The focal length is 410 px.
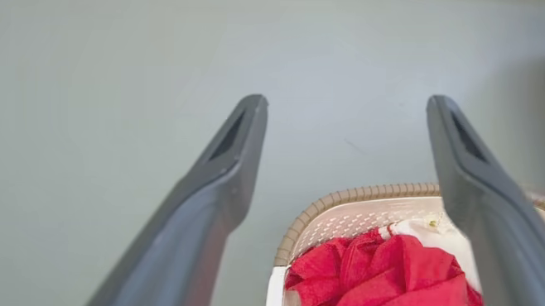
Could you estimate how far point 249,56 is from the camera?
522 millimetres

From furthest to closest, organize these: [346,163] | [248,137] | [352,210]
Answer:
[346,163] → [352,210] → [248,137]

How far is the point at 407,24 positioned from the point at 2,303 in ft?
1.869

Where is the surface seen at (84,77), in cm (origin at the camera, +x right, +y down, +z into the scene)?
(-21.4, -8.9, 48.7)

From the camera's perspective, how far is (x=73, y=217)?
437 millimetres

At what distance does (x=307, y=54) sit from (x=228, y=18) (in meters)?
0.117

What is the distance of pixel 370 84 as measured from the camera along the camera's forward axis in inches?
20.83

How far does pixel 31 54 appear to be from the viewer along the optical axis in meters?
0.490

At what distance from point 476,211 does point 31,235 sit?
0.446m

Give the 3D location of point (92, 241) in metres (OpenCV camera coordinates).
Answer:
(-0.171, 0.082, 0.432)

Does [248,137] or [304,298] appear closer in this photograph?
[248,137]

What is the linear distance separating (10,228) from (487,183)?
0.459m

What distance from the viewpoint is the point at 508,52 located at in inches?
22.79

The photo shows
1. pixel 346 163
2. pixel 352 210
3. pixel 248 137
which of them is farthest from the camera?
pixel 346 163

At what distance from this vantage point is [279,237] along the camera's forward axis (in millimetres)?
447

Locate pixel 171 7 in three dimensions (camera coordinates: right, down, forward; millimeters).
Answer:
(-134, -192, 533)

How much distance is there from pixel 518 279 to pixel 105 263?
42.1cm

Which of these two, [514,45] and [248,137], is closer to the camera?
[248,137]

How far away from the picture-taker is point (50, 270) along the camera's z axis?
42.0cm

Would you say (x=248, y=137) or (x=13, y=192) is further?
(x=13, y=192)

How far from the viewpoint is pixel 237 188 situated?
94 mm

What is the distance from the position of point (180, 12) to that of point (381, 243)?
1.247ft

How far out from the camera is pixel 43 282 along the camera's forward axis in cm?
41.6
